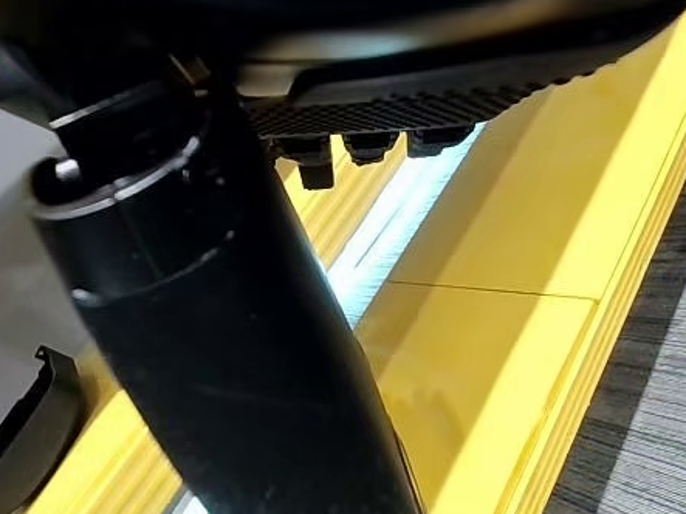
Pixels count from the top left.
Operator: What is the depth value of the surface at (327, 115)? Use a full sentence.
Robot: The surface at (327, 115) lies at roughly 2.8 in from the camera.
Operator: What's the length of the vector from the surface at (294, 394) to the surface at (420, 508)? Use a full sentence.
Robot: In the real scene, the surface at (294, 394) and the surface at (420, 508) are separated by 1.9 in, point to point.
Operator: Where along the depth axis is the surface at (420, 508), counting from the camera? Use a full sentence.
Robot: The surface at (420, 508) sits 3.9 in from the camera.
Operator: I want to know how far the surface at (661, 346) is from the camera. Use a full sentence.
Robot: From where the picture was taken, the surface at (661, 346) is about 28.7 in away.
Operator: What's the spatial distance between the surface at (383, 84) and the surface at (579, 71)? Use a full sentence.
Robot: The vector from the surface at (383, 84) to the surface at (579, 71) has a length of 1.0 in.
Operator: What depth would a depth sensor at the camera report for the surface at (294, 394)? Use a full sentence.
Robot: Relative to the camera, the surface at (294, 394) sits at a depth of 2.9 in.
